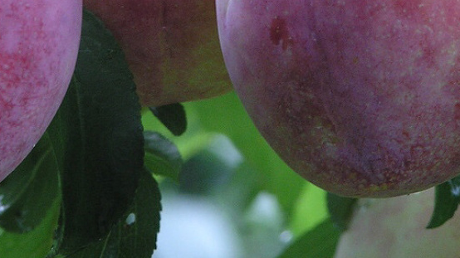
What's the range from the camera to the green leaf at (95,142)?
9.2 in
